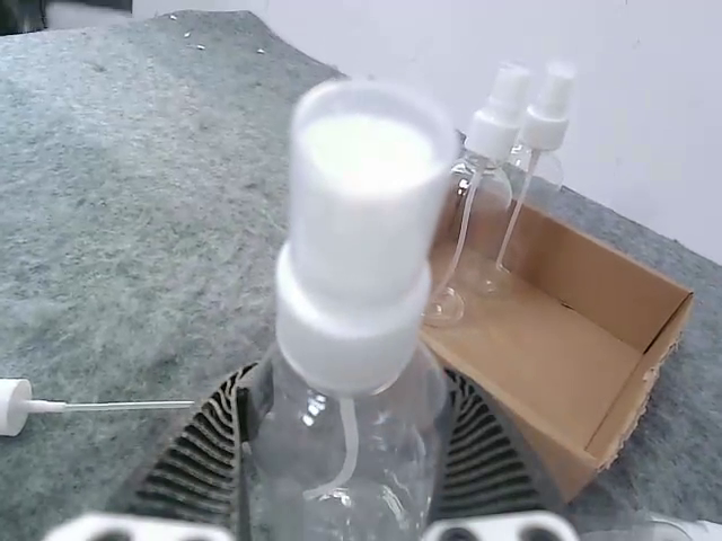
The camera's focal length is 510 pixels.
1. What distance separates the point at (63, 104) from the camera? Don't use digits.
forty-six centimetres
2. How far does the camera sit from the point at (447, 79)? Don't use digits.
fifty-four centimetres
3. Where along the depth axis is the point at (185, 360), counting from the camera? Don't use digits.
twenty-eight centimetres
